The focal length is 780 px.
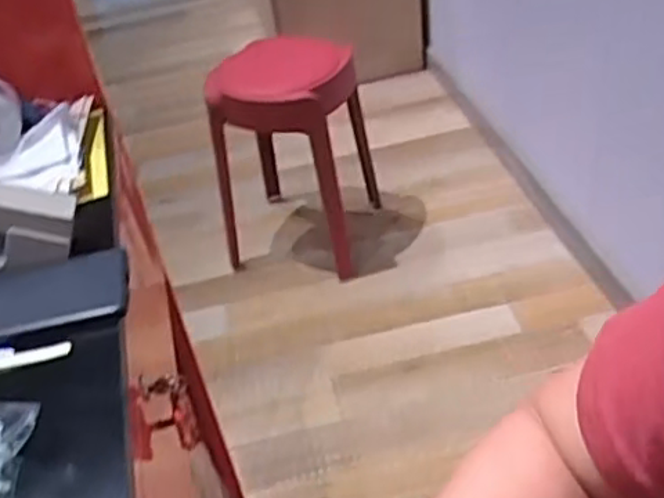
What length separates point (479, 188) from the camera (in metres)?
1.76

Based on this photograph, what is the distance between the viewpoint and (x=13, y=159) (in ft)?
2.22

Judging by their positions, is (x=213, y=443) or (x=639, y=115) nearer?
(x=213, y=443)

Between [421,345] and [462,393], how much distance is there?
125 mm

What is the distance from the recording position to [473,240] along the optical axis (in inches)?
64.30

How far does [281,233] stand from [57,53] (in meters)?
0.97

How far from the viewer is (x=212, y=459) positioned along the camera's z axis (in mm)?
1056

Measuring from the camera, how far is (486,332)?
146.2 centimetres

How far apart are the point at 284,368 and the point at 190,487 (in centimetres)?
41.3

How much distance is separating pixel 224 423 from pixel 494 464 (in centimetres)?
107.1

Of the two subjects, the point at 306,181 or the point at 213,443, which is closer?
the point at 213,443

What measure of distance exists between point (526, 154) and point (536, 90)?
0.13 m

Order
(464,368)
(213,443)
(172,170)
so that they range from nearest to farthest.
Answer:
(213,443) → (464,368) → (172,170)

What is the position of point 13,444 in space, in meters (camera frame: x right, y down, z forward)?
(-0.182, 0.112, 0.434)

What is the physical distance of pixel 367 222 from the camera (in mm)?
1703

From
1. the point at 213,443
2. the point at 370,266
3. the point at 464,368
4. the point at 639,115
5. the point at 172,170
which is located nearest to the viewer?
the point at 213,443

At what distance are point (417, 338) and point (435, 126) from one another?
68.8cm

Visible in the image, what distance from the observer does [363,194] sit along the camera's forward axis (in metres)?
1.79

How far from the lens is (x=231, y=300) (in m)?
1.61

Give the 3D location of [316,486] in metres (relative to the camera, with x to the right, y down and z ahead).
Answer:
(-0.027, 0.390, 1.277)

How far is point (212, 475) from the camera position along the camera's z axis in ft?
3.48

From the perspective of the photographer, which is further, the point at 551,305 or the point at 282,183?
the point at 282,183

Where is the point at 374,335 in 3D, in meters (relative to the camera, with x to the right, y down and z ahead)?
(0.080, 0.165, 1.490)
